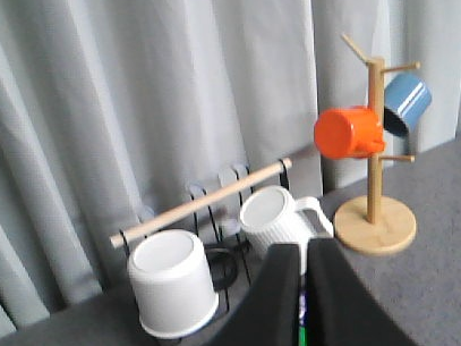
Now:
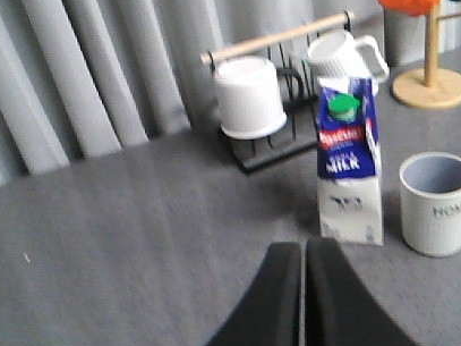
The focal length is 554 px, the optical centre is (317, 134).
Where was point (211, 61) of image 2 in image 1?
[124, 244]
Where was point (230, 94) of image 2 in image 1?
[150, 290]
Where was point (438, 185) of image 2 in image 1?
out of view
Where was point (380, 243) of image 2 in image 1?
out of view
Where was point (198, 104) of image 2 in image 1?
[111, 262]
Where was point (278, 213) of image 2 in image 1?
out of view
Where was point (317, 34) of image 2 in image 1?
[251, 190]
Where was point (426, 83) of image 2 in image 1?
[370, 220]
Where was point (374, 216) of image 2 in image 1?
out of view
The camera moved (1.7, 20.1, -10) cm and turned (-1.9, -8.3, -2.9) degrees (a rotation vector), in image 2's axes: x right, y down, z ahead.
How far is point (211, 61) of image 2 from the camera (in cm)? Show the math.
Same point in image 1: (124, 244)
Lens distortion: small
Corrected for the turn = (124, 244) rotated by (1.9, 8.3, 2.9) degrees = (206, 214)
Disparity in y = 214 - 61 = 153 px
Pixels from centre = 214 - 134 = 80 px
Depth = (focal length · move down - pixels from centre · move ahead) / disparity = (554 · 20.1 - 80 · (-10)) / 153 = (11135.4 - (-800)) / 153 = 11935.4 / 153 = 78.0 cm
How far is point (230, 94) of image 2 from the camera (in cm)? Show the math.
Same point in image 1: (150, 290)
Lens distortion: small
Corrected for the turn = (150, 290) rotated by (1.9, 8.3, 2.9) degrees = (229, 259)
Disparity in y = 259 - 94 = 165 px
Pixels from centre = 259 - 134 = 125 px
Depth = (focal length · move down - pixels from centre · move ahead) / disparity = (554 · 20.1 - 125 · (-10)) / 165 = (11135.4 - (-1250)) / 165 = 12385.4 / 165 = 75.1 cm
